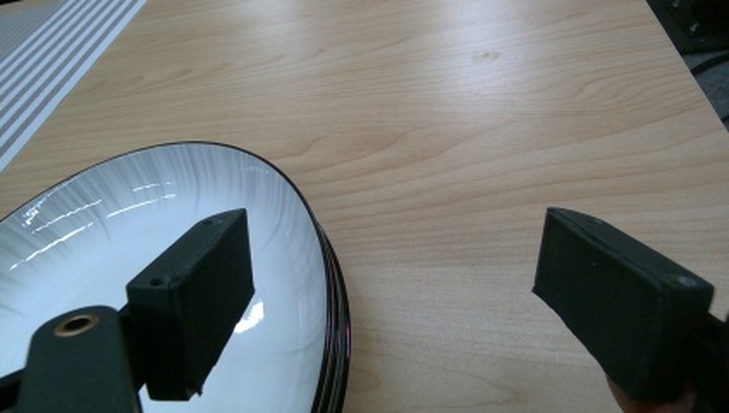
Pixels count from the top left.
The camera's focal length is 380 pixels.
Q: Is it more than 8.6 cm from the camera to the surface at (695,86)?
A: Yes.
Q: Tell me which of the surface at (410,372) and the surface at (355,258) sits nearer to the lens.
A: When the surface at (410,372) and the surface at (355,258) are compared by distance to the camera, the closer is the surface at (410,372).
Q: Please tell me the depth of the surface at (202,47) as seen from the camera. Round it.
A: The surface at (202,47) sits 33 cm from the camera.
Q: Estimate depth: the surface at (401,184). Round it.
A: The distance from the camera to the surface at (401,184) is 19 cm.
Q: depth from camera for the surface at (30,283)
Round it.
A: The depth at the surface at (30,283) is 17 cm.
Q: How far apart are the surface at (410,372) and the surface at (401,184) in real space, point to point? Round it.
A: A string stretched from the surface at (410,372) to the surface at (401,184) would measure 9 cm.
